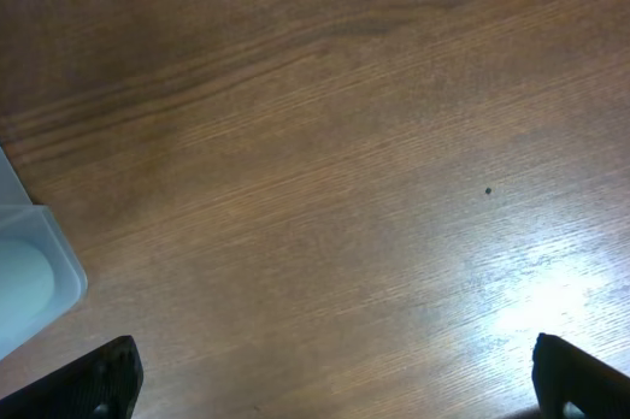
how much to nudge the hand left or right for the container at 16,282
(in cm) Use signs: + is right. -21.3
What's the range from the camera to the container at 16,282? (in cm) 26.4
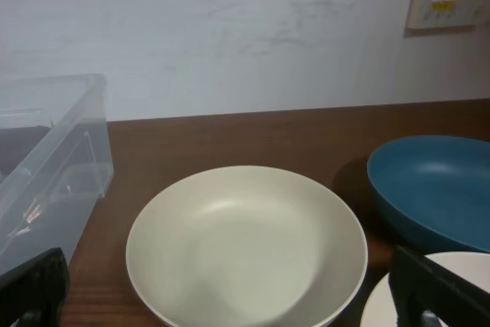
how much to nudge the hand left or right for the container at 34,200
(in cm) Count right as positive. -14.2
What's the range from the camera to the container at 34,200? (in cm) 24.0
